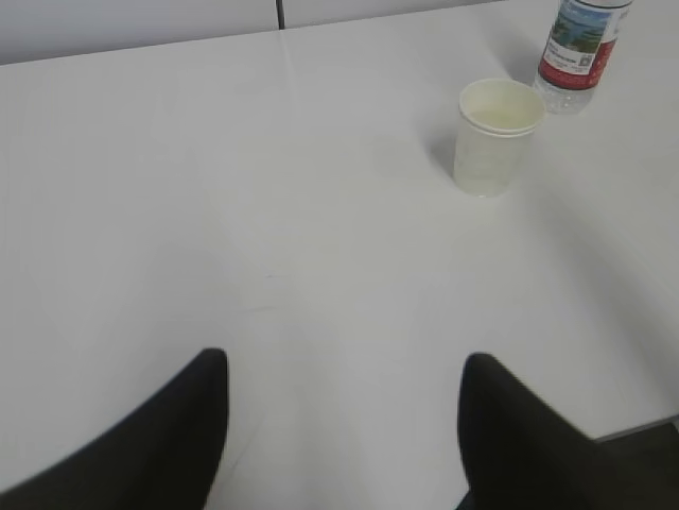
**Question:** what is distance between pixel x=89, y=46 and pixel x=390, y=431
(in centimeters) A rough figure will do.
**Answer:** Roughly 64 cm.

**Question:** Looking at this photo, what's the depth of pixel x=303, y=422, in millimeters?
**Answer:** Somewhere near 344 mm.

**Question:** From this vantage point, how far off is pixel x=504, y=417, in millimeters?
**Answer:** Depth: 93 mm.

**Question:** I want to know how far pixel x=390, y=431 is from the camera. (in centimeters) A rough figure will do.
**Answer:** I'd say 34 cm.

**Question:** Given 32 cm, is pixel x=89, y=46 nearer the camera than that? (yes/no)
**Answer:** no

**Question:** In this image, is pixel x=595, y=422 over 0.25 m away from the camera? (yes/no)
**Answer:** yes

